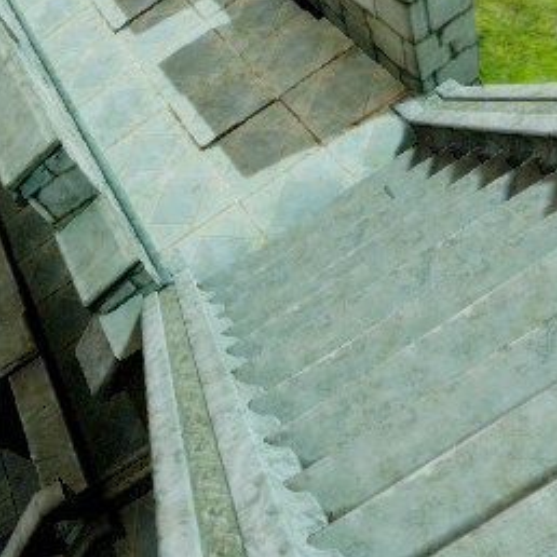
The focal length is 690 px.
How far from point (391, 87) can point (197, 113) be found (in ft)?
6.38

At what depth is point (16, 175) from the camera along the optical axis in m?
5.55

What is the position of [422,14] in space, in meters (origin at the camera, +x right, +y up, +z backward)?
(1.07, 2.06, -5.67)

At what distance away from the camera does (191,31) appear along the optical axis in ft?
25.9

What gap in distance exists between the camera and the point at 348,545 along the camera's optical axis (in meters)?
2.54

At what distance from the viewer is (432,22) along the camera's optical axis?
19.0ft

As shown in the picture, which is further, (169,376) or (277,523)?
(169,376)

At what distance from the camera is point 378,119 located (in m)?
6.45

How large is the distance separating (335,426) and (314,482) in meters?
0.39

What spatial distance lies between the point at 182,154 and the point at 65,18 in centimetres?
342

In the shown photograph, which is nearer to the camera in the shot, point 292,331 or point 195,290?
point 292,331

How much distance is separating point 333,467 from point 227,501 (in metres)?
0.46

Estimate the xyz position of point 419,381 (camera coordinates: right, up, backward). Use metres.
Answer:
(0.61, -0.46, -3.25)

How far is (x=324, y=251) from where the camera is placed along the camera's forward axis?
5.13m

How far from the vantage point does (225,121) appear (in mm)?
6971

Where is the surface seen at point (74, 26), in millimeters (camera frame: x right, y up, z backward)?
(-2681, 3285, -8707)

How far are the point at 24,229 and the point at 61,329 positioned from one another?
2884 mm

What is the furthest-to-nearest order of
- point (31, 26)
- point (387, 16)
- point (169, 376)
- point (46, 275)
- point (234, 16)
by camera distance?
point (46, 275), point (31, 26), point (234, 16), point (387, 16), point (169, 376)

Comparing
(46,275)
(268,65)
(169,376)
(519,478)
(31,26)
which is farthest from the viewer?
(46,275)

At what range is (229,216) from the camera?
6.35 meters

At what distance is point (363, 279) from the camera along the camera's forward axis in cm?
439

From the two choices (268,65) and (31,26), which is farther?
(31,26)

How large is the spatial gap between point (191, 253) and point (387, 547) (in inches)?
162
